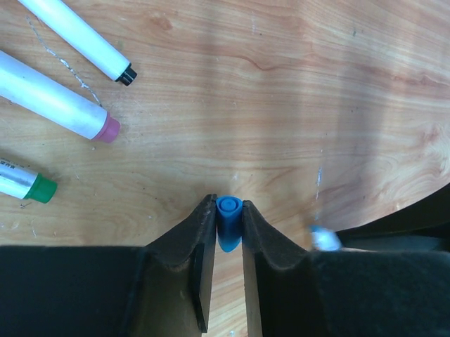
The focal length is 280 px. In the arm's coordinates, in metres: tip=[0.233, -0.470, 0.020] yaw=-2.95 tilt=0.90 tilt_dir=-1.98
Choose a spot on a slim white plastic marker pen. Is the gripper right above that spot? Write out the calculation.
Slim white plastic marker pen: at (55, 13)
Where the gripper would land: (220, 201)
Offset right in the picture ≈ -0.075 m
Offset up in the picture ≈ 0.079 m
Picture right, in the arm's axes = (cos(yaw), sin(yaw)) = (cos(-2.95), sin(-2.95)) = (-0.982, -0.190)
Picture up, in the arm's axes = (-sin(yaw), cos(yaw)) = (0.190, -0.982)
Move = offset right · picture right + offset up · picture up = -0.075 · (-0.982, -0.190) + 0.079 · (0.190, -0.982) = (0.089, -0.063) m
Goal = tip + move = (0.233, -0.470) + (0.089, -0.063) = (0.322, -0.533) m
Distance to move = √(0.089² + (-0.063)²) = 0.109 m
Lined up (within 0.02 m)? 0.109 ≥ 0.02, so no
